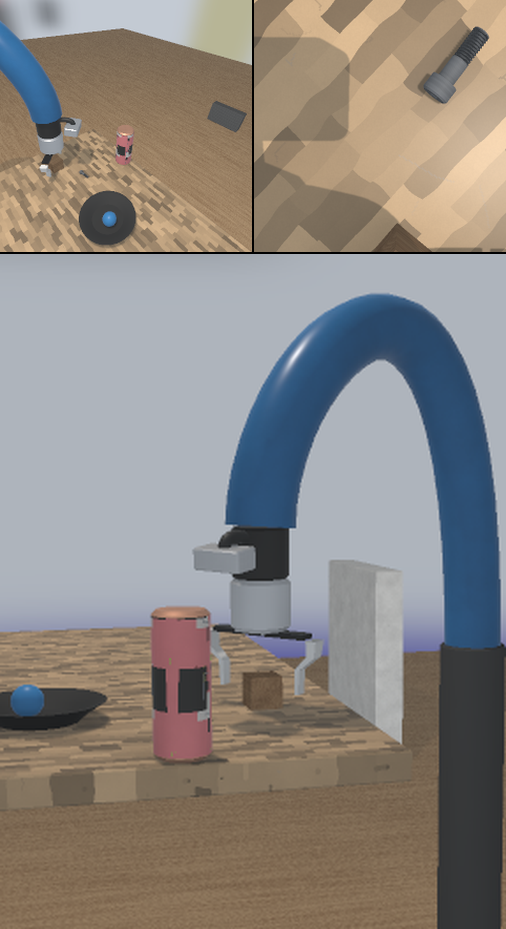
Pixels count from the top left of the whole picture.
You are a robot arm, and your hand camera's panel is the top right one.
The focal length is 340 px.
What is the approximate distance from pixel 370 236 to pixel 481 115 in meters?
0.07

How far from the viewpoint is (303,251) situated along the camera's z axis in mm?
156

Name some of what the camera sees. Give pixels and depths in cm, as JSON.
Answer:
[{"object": "bolt", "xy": [455, 67], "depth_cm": 14.2}]

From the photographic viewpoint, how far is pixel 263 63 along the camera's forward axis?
15.8 cm

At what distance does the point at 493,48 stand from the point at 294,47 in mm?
86

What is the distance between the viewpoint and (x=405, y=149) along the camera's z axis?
0.503 ft

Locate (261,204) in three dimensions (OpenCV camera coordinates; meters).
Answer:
(-0.053, 0.035, 0.157)

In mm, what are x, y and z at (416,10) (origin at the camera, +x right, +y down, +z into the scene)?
(16, -49, 154)

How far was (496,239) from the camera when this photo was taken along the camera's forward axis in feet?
0.49

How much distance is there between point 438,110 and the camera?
153 millimetres

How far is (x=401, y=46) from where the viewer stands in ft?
0.51

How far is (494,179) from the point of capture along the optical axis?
15.0 centimetres

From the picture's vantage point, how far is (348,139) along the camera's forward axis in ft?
0.51
